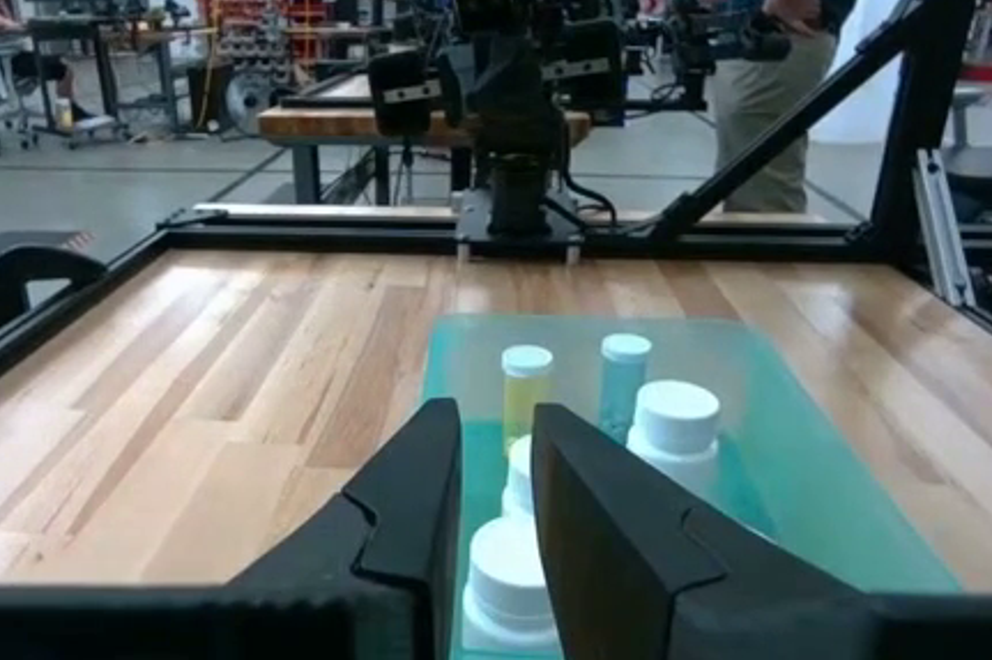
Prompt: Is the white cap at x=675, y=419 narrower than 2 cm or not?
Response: No

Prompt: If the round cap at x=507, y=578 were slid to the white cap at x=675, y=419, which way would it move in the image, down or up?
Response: Up

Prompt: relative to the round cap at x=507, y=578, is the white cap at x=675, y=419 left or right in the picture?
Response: Right

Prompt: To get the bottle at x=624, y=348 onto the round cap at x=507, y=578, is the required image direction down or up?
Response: Down

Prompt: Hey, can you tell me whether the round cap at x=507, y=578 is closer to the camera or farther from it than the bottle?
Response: Closer

